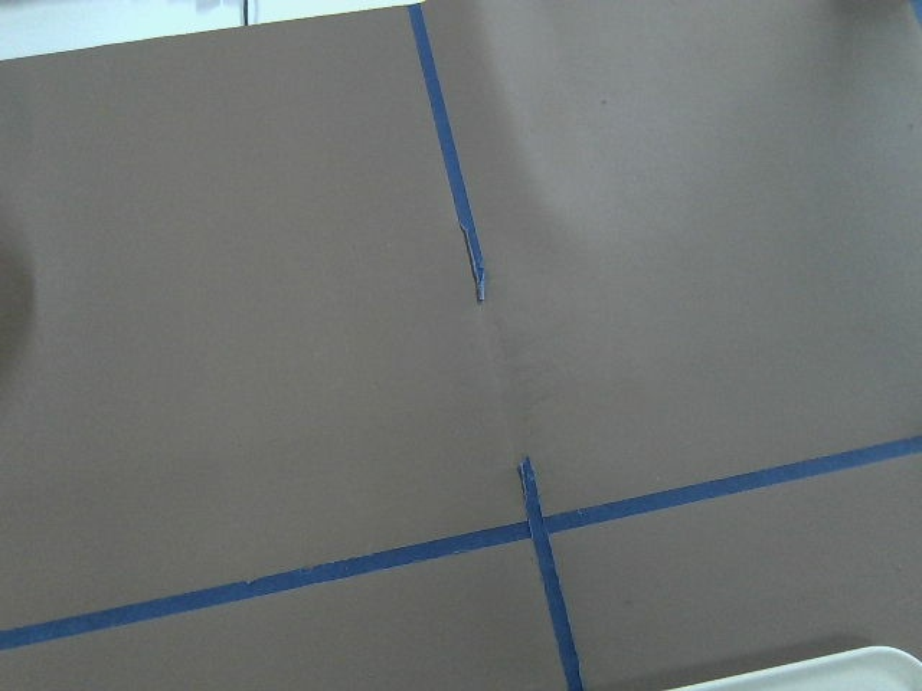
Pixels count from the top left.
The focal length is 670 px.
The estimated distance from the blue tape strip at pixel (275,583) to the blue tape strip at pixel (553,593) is 0.158 m.
